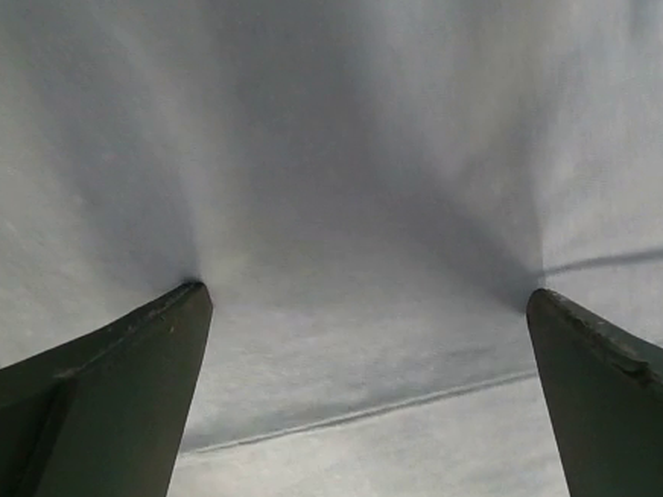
pixel 595,129 distance to camera (inches): 5.0
depth at pixel 583,354 (inches): 4.3
lens-to-pixel 567,196 distance (inches): 5.4
distance camera to pixel 110,149 (inches): 5.2
